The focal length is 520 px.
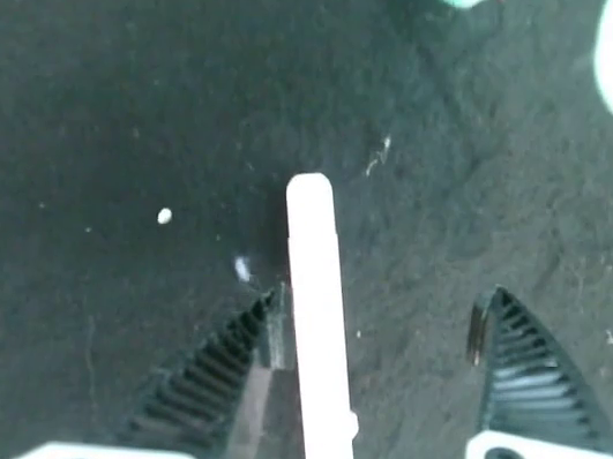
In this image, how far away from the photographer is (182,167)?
15.6cm

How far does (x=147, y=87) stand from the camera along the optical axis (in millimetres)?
153

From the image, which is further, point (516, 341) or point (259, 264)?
point (259, 264)

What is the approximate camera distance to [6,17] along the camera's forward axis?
14.6 cm

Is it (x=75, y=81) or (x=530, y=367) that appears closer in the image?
(x=530, y=367)

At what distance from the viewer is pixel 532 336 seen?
0.344ft

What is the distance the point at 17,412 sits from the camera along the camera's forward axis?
0.510 ft

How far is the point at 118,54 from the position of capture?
0.496ft

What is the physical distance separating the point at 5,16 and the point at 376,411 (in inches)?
6.36

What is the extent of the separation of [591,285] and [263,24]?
0.141 meters

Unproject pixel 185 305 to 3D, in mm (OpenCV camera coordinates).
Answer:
(-37, 23, 161)

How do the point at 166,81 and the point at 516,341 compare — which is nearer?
the point at 516,341

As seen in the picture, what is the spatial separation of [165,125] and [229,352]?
7.8 centimetres

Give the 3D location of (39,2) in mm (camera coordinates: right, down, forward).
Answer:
(-74, -63, 147)

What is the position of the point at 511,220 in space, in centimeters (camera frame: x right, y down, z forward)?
(6.9, -0.3, 17.5)

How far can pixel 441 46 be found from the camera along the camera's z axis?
16.6 cm

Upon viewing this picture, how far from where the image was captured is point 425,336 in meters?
0.173

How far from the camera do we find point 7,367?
0.505 ft

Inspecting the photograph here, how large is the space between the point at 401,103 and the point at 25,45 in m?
0.111

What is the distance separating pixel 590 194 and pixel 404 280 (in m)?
0.073

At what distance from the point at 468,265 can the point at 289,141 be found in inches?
2.84
